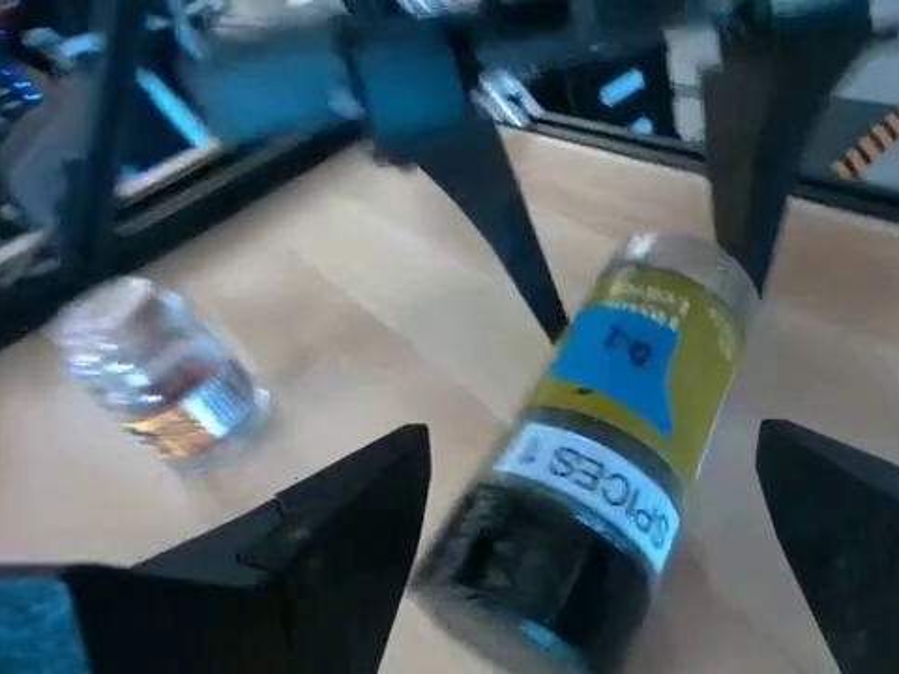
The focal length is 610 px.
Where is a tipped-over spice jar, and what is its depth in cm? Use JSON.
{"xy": [598, 429], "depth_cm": 11.9}
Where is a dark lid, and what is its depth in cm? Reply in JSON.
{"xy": [529, 573], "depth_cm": 10.3}
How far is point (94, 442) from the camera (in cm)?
23.6
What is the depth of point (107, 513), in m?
0.204
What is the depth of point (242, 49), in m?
0.121
